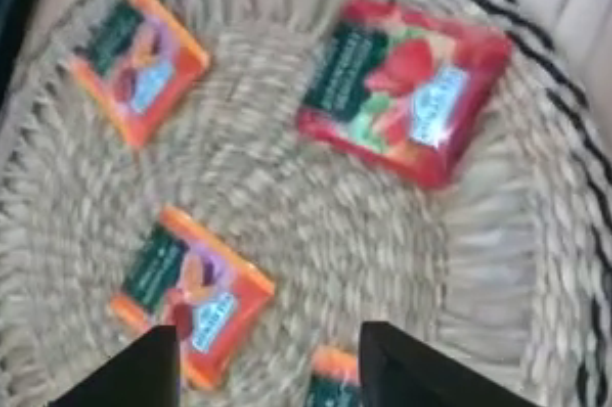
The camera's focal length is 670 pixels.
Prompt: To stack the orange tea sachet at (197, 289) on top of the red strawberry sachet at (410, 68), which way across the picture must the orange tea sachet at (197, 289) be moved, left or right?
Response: Right.

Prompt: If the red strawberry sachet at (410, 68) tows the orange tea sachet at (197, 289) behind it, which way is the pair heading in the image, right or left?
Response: Right.

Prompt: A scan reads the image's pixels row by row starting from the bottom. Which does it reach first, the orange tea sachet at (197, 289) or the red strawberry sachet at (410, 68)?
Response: The orange tea sachet.

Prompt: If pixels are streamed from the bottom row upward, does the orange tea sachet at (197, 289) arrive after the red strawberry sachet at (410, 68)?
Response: No.

